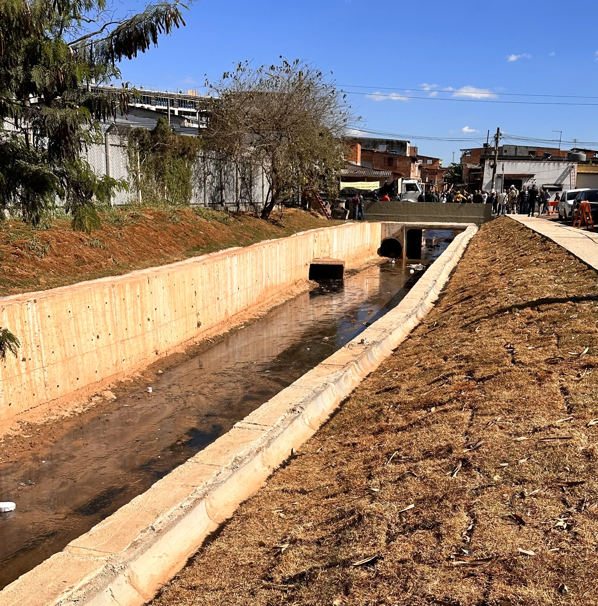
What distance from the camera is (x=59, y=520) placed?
248 inches

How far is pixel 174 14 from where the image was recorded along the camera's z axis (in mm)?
5809

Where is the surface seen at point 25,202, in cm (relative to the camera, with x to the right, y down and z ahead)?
(-265, -97, 593)

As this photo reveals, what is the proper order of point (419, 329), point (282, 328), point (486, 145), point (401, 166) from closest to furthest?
point (419, 329) < point (282, 328) < point (486, 145) < point (401, 166)

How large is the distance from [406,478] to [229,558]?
1454 mm

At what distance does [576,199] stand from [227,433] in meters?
23.8

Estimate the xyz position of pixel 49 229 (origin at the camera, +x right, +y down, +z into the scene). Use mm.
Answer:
(-5555, -1636, 13688)

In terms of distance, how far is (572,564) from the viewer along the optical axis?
3.31 metres

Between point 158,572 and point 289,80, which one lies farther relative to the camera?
point 289,80

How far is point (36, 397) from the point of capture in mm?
8711

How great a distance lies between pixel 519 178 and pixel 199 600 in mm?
56512

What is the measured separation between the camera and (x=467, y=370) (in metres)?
6.86

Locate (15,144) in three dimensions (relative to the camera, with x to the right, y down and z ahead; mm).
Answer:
(-2728, -1522, 5910)

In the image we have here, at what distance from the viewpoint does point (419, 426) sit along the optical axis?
573cm

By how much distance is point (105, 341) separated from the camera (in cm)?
1023

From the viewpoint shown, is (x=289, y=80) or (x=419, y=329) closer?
(x=419, y=329)

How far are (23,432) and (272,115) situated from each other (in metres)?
20.7

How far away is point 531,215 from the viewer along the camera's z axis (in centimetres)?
3359

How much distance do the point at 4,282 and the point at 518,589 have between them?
10.0m

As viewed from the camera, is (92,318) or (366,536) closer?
(366,536)

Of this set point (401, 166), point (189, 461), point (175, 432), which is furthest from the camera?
point (401, 166)

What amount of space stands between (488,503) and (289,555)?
1.37m

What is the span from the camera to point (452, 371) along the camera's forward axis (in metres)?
6.99
